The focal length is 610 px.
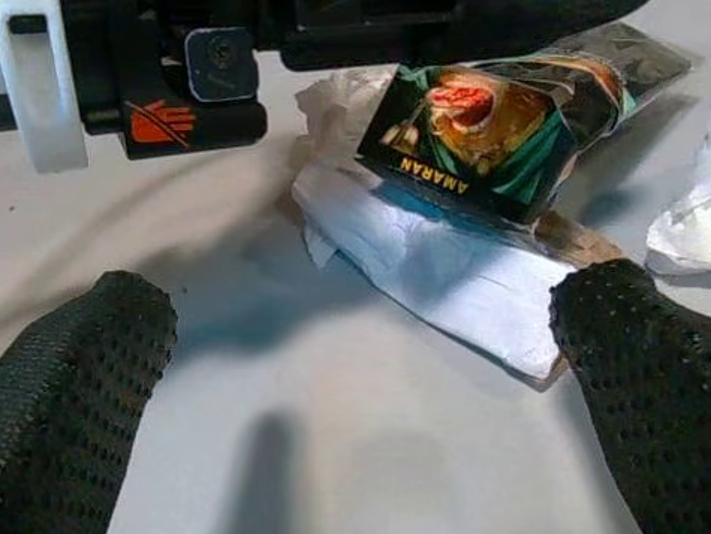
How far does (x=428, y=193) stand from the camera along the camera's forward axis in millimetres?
153

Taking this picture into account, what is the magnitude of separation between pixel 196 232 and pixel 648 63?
15.2 centimetres

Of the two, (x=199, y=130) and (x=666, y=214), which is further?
(x=666, y=214)

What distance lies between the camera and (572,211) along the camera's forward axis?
0.168m

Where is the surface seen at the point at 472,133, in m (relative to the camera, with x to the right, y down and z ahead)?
(0.027, -0.031, 0.143)

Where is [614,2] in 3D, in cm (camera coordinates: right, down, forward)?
(4.8, -5.0, 11.4)

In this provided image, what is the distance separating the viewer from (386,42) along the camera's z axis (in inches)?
4.14

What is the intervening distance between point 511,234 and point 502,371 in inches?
1.27

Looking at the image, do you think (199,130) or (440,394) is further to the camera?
(440,394)

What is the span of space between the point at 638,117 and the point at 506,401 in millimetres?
111

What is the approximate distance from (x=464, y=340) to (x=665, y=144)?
0.298 ft

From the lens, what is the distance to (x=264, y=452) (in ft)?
0.457

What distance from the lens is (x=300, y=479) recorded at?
0.132 metres

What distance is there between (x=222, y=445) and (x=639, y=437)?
9.6cm

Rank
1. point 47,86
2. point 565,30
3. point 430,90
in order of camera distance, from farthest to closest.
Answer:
point 430,90 → point 565,30 → point 47,86

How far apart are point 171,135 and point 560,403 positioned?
9.4cm

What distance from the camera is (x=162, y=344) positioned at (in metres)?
0.095

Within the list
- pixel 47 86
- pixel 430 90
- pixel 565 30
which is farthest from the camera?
pixel 430 90

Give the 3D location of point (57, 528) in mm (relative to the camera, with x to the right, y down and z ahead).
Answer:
(-32, 28, 64)

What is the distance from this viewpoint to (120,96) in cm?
9.7

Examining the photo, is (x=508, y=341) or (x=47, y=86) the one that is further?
(x=508, y=341)

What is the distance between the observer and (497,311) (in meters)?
0.139

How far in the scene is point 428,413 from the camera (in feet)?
0.444
